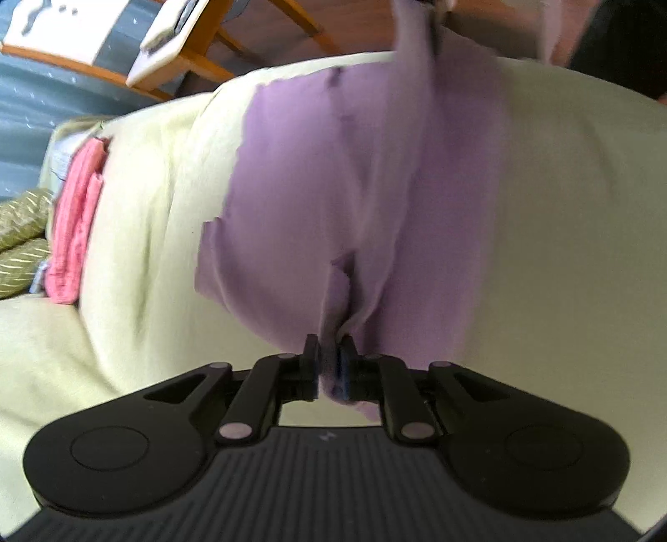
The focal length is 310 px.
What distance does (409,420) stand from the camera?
0.215 ft

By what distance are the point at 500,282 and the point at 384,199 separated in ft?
0.32

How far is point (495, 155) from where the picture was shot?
184 mm

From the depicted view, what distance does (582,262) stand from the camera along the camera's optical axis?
5.88 inches

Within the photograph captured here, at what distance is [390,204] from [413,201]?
16 mm

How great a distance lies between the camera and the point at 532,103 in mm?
168

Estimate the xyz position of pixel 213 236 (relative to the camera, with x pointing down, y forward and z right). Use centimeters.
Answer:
(-3.8, 28.7, -11.1)

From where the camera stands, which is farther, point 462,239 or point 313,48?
point 313,48

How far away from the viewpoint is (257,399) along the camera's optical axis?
7.5 centimetres

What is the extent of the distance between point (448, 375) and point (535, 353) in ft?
0.41

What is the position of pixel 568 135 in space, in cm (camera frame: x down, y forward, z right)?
(-9.9, 15.5, 17.0)

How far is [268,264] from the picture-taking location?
0.25 m

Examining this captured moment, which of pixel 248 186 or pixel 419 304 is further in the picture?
pixel 248 186

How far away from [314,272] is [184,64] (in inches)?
28.60

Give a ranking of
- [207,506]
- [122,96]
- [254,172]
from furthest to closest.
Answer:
[122,96]
[254,172]
[207,506]

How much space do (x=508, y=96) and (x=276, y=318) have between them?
25.3 cm

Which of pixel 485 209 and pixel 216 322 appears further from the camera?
pixel 216 322

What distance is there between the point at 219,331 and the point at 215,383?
0.25 m

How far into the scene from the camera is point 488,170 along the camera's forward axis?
0.610 ft

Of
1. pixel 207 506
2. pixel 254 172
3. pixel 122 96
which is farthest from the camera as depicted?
pixel 122 96

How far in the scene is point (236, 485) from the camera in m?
0.04

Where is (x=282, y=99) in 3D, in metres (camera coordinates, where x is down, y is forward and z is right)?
(-0.177, 0.276, -0.045)

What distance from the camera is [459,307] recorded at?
0.19 meters
